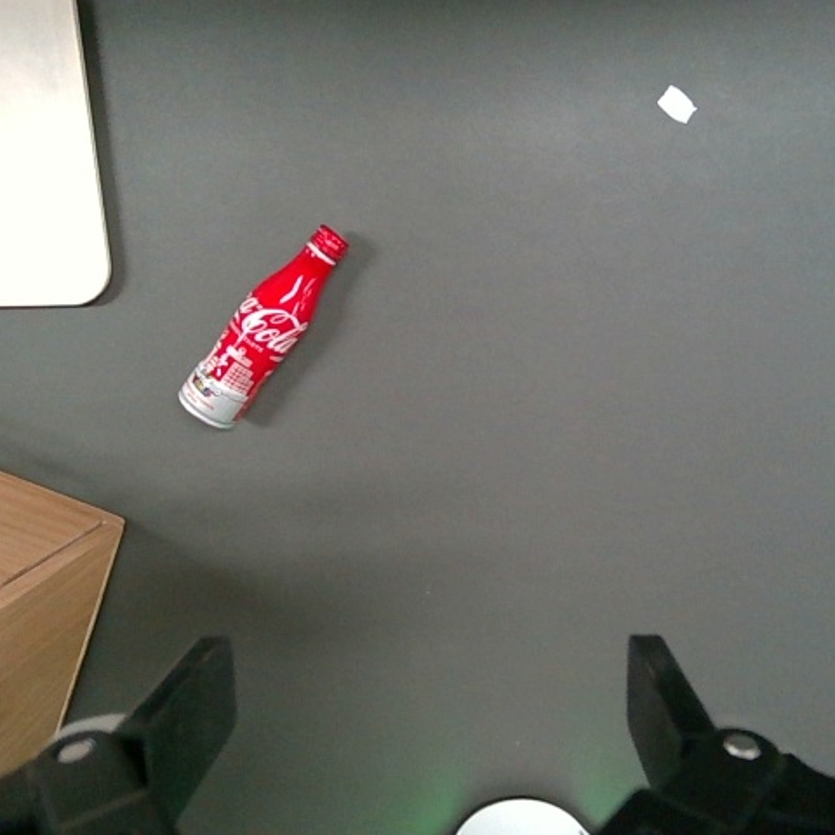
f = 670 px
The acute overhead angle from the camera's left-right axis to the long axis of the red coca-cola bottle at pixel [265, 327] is 52°.
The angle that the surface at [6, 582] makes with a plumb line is 4°.
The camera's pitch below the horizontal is 78°.
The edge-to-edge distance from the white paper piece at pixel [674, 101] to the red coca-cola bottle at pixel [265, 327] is 276 mm.
